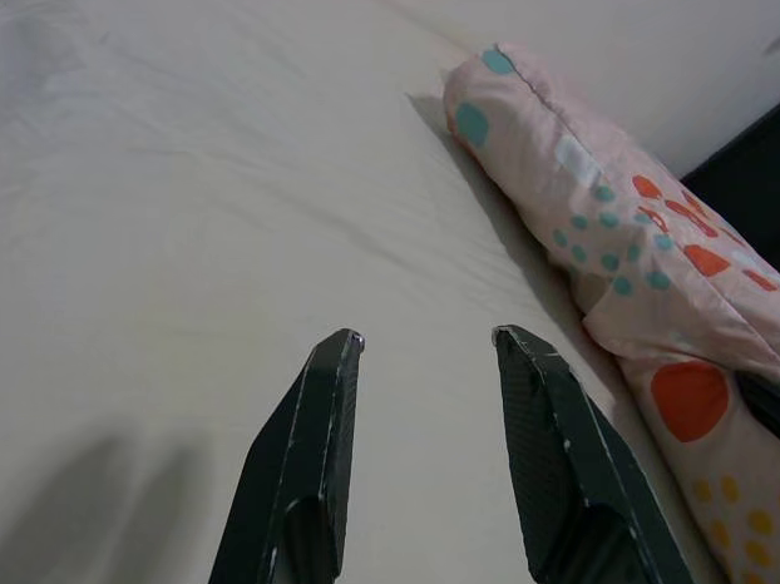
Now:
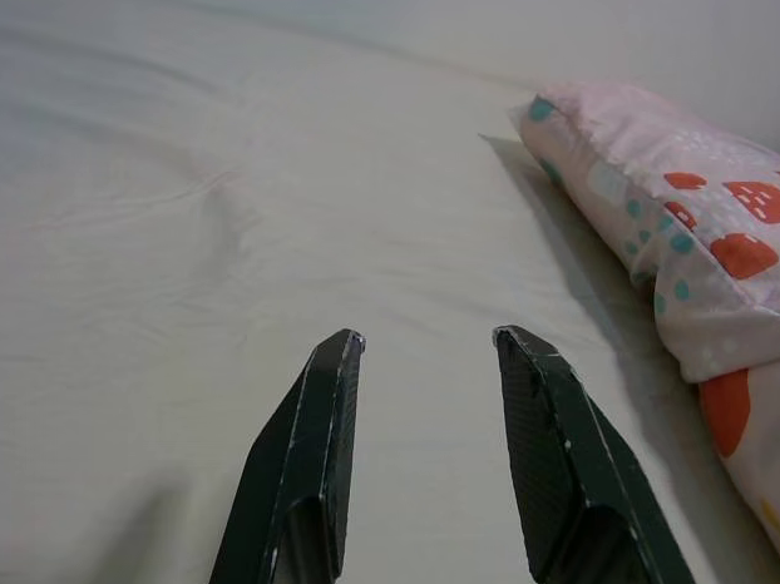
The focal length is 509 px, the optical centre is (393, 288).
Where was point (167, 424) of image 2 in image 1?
out of view
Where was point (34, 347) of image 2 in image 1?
out of view
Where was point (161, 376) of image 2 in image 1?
out of view
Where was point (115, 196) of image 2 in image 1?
out of view
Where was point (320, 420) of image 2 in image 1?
on the gripper
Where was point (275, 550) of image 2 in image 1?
on the gripper
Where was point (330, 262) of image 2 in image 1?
[153, 133]
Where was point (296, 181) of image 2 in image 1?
[135, 43]
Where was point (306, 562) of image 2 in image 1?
on the gripper
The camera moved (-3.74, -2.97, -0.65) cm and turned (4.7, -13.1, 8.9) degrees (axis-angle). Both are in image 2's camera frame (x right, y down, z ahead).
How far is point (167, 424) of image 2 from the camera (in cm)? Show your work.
Match in image 1: out of view, so can't triangulate
Depth ≈ 22.1 cm
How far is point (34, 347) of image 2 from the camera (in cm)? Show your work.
Match in image 1: out of view, so can't triangulate
Depth ≈ 23.7 cm
